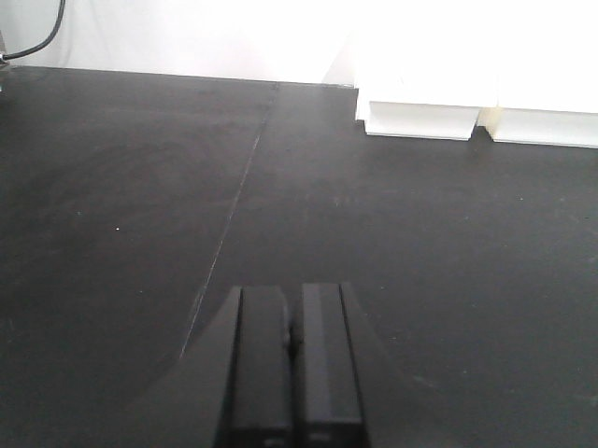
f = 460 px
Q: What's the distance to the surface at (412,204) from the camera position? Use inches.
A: The depth is 18in.
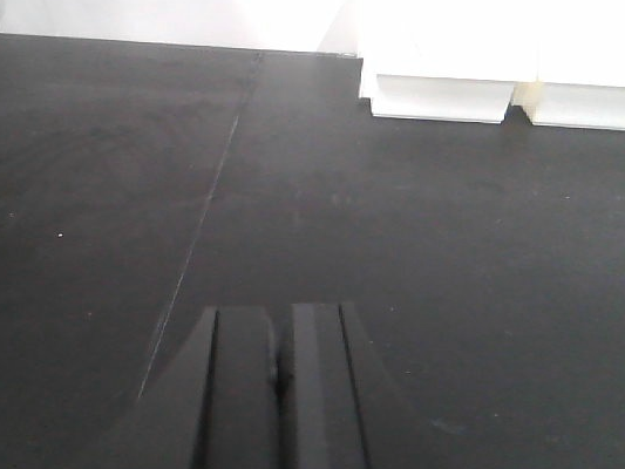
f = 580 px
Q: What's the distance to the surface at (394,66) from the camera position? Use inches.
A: The depth is 21in.
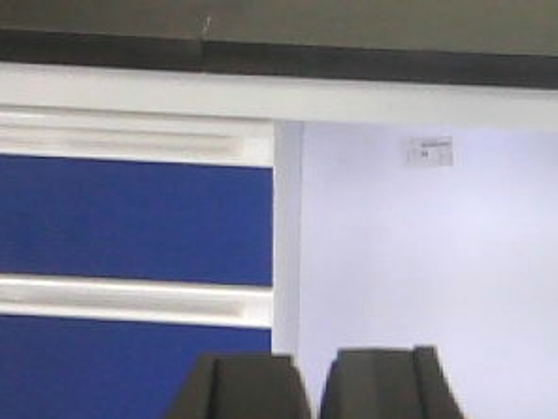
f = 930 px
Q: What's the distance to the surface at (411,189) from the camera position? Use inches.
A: The depth is 41in.
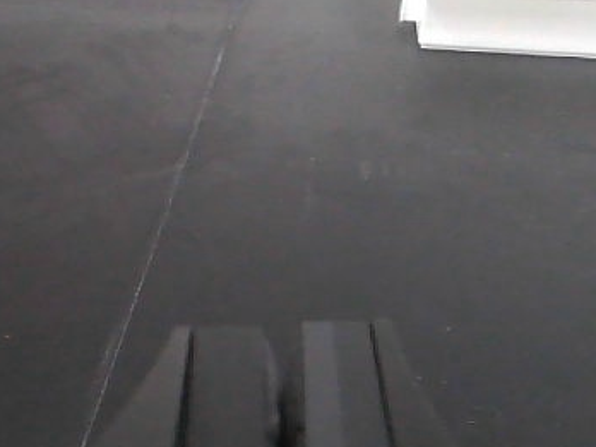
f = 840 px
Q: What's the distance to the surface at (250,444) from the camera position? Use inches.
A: The depth is 4in.
